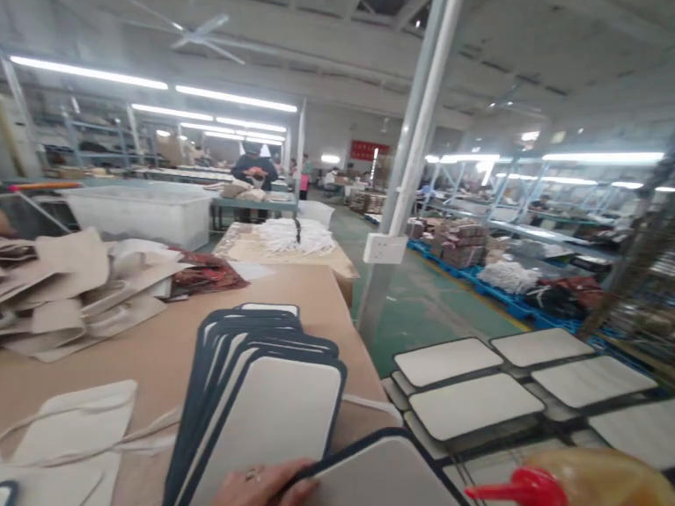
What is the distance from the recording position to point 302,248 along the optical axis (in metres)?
1.65

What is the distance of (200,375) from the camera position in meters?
0.42

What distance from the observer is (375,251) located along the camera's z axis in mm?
611

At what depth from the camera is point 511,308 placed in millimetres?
2556

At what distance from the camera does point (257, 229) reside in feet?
6.14

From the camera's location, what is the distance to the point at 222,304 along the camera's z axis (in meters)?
0.89

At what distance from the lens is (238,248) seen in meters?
1.59

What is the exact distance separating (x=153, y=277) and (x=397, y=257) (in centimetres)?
73.3

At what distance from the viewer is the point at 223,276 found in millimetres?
1072

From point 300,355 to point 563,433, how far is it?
2.287 feet

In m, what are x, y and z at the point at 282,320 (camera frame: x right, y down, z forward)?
(-0.101, 0.166, 0.510)

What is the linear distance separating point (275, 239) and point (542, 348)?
1.42m

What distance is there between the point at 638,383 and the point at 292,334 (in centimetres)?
96.6

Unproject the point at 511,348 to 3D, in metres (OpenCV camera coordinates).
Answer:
(0.559, 0.407, 0.815)

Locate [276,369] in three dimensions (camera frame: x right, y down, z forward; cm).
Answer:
(-8.8, 22.6, 39.4)

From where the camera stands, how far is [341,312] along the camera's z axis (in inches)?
34.24
